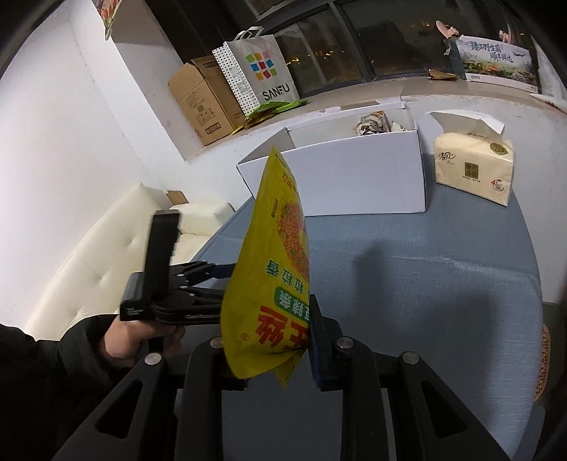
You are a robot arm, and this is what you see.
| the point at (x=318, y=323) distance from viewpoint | 90 millimetres |
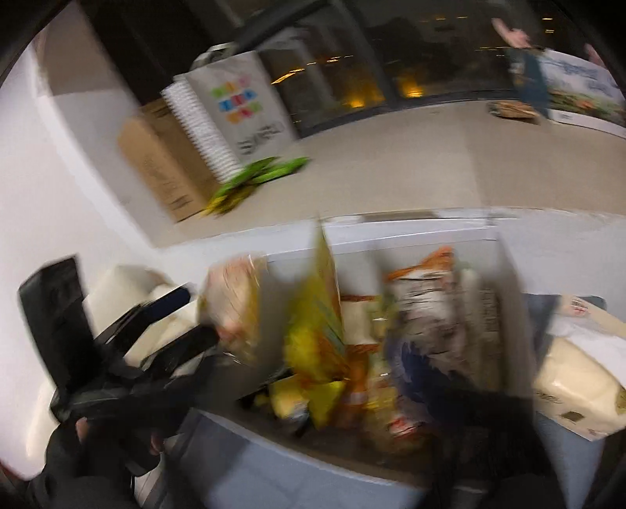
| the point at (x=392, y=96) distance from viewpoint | 537 millimetres |
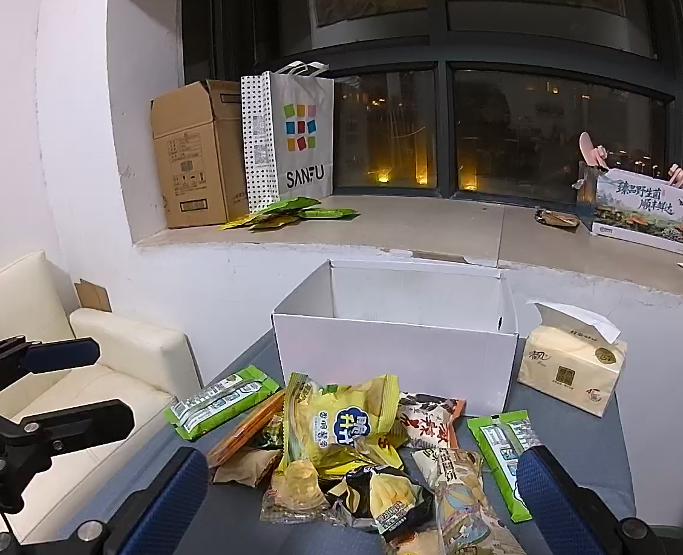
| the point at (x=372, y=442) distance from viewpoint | 316 millimetres |
